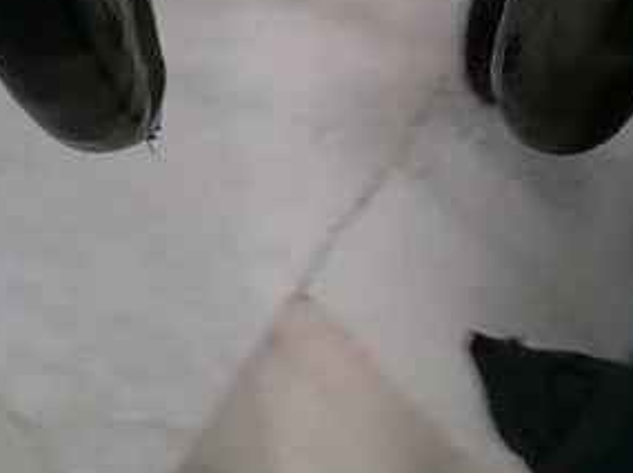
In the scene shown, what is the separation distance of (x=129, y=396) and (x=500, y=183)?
0.924ft

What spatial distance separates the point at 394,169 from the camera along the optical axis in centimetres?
57.3

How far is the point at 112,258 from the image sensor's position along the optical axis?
0.594 metres

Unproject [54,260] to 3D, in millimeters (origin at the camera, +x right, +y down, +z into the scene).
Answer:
(-177, 16, 597)

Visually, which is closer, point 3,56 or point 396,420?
point 3,56

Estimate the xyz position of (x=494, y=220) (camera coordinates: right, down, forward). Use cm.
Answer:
(11.3, -1.0, 56.7)

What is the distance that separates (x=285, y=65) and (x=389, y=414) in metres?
0.237

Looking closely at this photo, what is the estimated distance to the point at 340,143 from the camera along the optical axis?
576 mm

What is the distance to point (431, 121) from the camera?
570mm

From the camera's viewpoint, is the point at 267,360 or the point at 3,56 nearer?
the point at 3,56

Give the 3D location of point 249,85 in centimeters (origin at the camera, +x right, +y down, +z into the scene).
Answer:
(-4.4, -10.0, 58.0)

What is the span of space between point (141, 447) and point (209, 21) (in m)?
0.288

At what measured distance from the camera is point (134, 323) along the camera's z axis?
593 millimetres

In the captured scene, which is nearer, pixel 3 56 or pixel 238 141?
pixel 3 56

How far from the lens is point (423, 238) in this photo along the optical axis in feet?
1.876

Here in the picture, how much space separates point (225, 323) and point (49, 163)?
16.2cm

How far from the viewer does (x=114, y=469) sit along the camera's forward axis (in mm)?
595

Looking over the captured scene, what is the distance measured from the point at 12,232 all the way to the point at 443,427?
0.315m

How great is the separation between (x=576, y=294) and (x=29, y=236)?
0.362 meters

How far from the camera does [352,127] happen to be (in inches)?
22.65

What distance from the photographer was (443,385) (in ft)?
1.876
